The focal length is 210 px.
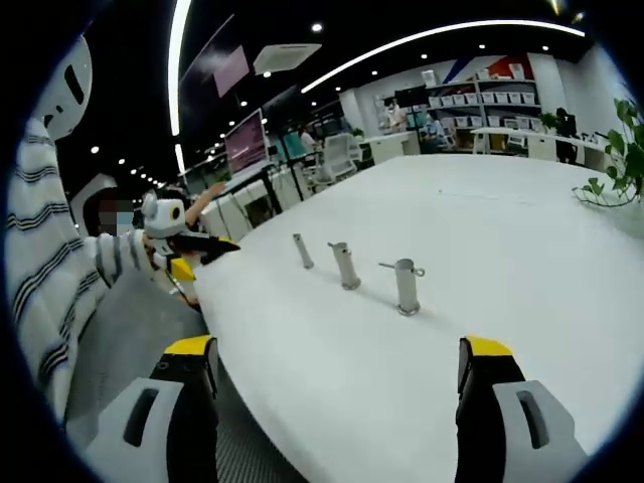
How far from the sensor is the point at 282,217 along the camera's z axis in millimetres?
691

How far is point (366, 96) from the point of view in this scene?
4.82 metres

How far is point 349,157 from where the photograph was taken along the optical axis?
263.4 cm

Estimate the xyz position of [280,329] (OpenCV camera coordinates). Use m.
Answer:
(-0.067, 0.108, 0.257)

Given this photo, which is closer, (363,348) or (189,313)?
(363,348)

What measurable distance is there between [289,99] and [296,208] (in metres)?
1.58

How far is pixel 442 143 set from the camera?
3.43m

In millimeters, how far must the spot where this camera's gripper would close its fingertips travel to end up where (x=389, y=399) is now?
84

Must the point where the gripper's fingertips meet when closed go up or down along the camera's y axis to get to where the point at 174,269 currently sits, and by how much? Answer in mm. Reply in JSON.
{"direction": "up", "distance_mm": 30}

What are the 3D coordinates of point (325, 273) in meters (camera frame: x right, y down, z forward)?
(-0.010, 0.042, 0.341)

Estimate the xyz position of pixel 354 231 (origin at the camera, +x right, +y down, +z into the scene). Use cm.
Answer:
(4.7, -3.1, 43.9)

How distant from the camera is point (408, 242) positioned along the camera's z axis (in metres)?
0.35

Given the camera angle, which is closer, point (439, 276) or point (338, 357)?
point (338, 357)

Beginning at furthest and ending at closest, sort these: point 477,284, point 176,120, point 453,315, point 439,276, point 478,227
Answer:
point 176,120
point 478,227
point 439,276
point 477,284
point 453,315

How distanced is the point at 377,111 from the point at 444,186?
5.66 m

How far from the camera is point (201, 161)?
15.144ft

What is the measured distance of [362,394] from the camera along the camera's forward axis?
155mm

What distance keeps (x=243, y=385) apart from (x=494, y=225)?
44.9 centimetres

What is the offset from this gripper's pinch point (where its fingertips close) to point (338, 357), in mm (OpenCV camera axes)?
(3, 53, 74)

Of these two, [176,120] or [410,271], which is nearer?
[410,271]

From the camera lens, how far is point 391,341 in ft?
0.65

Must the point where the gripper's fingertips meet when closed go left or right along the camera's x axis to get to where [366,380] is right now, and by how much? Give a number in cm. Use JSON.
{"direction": "right", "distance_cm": 2.8}

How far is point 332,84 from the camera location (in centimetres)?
482.7

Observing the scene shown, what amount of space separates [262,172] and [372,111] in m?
5.61

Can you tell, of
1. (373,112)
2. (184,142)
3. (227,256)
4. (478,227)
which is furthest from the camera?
(373,112)

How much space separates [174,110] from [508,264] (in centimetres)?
486.2

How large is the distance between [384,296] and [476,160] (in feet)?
2.69
